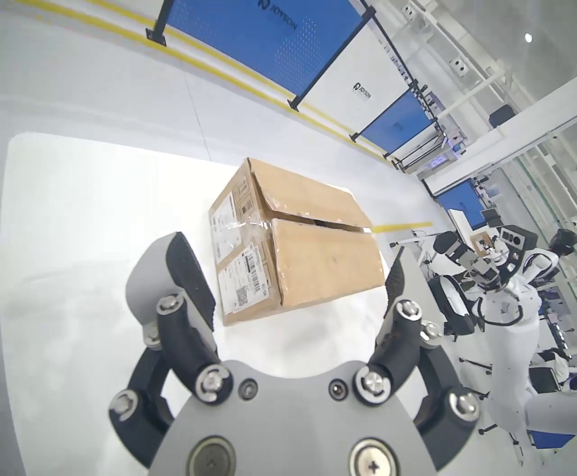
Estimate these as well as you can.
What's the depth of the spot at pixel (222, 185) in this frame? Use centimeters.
approx. 51.4 cm

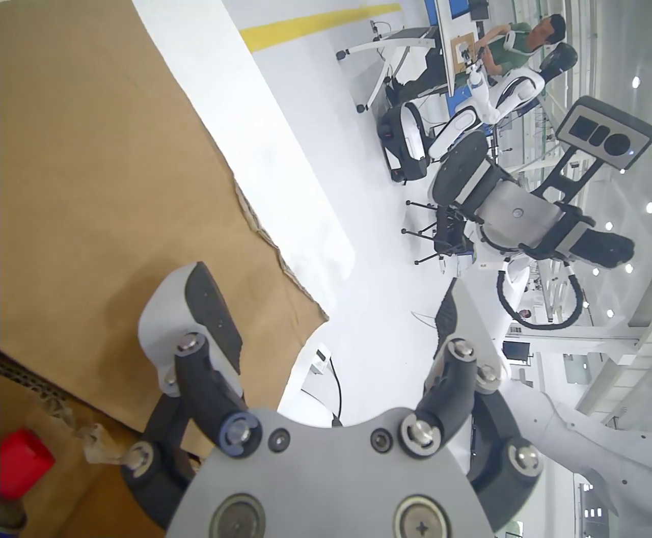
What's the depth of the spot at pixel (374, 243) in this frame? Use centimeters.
approx. 216.6 cm

